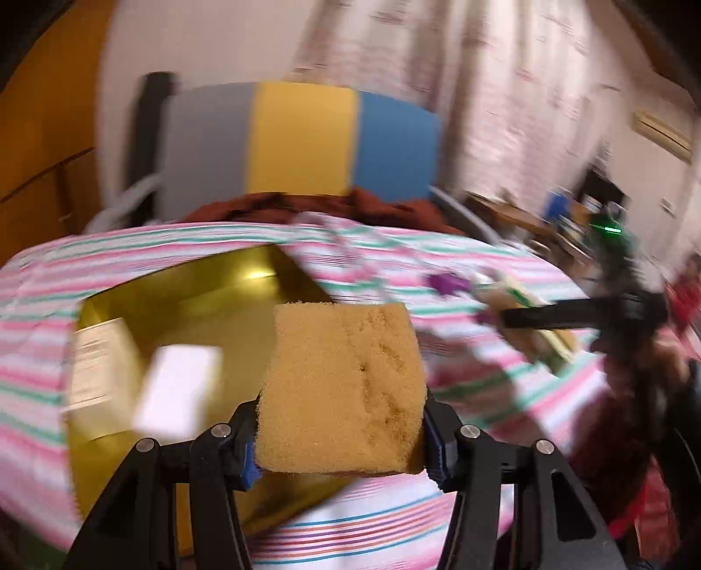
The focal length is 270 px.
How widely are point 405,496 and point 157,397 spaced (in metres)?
0.22

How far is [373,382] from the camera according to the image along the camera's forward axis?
9.8 cm

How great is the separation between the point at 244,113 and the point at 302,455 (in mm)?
1054

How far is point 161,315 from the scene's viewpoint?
0.27m

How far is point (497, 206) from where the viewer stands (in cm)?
102.3

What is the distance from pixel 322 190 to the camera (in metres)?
0.94

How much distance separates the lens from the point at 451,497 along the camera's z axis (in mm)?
174

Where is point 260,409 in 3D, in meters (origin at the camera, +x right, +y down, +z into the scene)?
(-0.030, 0.037, 0.088)

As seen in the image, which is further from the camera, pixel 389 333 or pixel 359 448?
pixel 389 333

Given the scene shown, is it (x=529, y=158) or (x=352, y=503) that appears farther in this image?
(x=529, y=158)

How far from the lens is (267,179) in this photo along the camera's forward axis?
879mm

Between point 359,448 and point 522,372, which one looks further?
point 522,372

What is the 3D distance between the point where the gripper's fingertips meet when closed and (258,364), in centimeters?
14.7

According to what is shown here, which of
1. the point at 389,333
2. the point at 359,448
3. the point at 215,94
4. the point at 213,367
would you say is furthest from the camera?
the point at 215,94

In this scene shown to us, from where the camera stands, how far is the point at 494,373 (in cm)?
29.9

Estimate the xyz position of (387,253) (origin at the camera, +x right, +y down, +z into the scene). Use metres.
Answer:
(0.076, -0.097, 0.475)

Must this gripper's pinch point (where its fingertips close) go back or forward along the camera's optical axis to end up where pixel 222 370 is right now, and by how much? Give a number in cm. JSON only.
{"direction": "forward", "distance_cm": 10.4}

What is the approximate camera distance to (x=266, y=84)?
0.71 m

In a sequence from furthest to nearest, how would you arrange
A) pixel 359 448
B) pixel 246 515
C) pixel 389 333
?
pixel 246 515, pixel 389 333, pixel 359 448

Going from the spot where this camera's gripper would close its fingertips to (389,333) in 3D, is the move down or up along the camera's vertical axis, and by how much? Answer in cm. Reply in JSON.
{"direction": "up", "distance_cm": 2.4}

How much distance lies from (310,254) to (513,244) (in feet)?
3.51

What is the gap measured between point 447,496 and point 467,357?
0.18m

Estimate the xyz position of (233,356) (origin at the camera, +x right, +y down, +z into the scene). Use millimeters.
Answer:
(-111, 49, 251)

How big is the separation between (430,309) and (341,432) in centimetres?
32.0

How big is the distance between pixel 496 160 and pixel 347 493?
1.39 m

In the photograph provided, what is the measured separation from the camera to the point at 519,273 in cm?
55.8

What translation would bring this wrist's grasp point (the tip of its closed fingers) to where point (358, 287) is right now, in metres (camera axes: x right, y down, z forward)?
(0.020, -0.061, 0.242)
